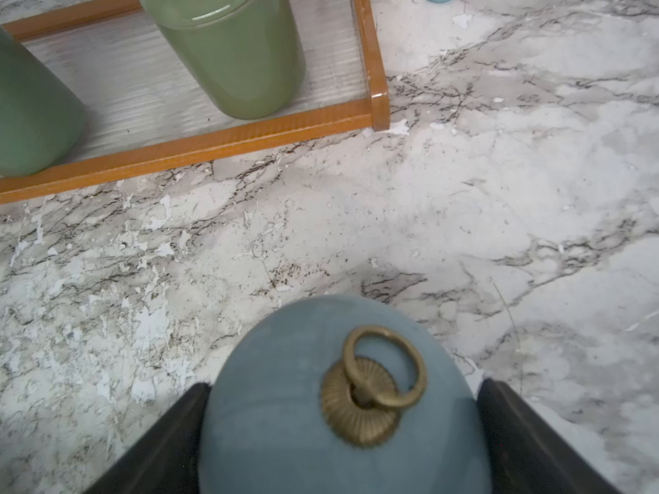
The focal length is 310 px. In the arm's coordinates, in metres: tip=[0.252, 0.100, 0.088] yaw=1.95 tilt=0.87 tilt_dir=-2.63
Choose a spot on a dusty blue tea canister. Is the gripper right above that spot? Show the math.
Dusty blue tea canister: pixel (292, 431)
Spot straight below the gripper: (341, 403)
Gap right in the image ≈ -0.008 m
Gap up in the image ≈ -0.003 m
Image right, in the arm's axes = (cos(yaw), sin(yaw)) = (cos(1.95), sin(1.95)) = (-0.370, 0.929)
Image up, in the arm's axes = (-sin(yaw), cos(yaw)) = (-0.929, -0.370)
Move = gap right * image right + gap up * image up = -0.008 * (-0.370, 0.929) + (-0.003) * (-0.929, -0.370) = (0.006, -0.006) m
Goal = tip + move = (0.252, 0.100) + (0.006, -0.006) = (0.258, 0.094) m
Length of the move = sqrt(0.006^2 + (-0.006)^2) = 0.008 m
Lined up (within 0.02 m)? 0.008 < 0.02, so yes
